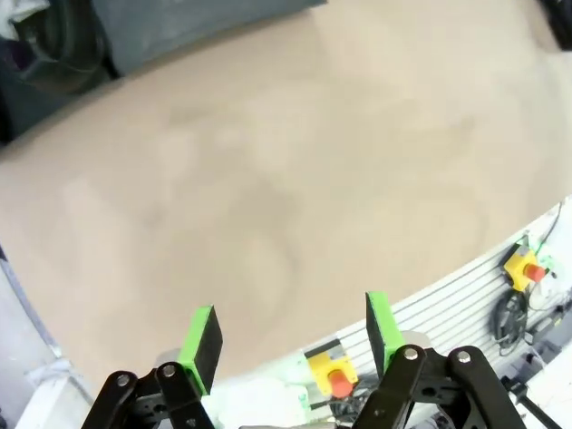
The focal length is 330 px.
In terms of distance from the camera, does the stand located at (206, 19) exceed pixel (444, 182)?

no

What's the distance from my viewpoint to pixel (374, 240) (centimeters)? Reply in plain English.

In camera coordinates, pixel (374, 240) has a depth of 41.4 cm.

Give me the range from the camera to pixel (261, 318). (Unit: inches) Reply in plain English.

Pixel (261, 318) appears at a camera distance of 16.0 in.

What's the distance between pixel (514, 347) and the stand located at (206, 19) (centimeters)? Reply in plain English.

Pixel (514, 347) and the stand located at (206, 19) are 97.9 cm apart.

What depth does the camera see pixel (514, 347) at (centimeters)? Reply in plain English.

The estimated depth of pixel (514, 347) from the camera is 69.0 cm.

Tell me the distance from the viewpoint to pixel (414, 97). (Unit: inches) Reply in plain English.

From where the picture was taken, pixel (414, 97) is about 15.0 in away.

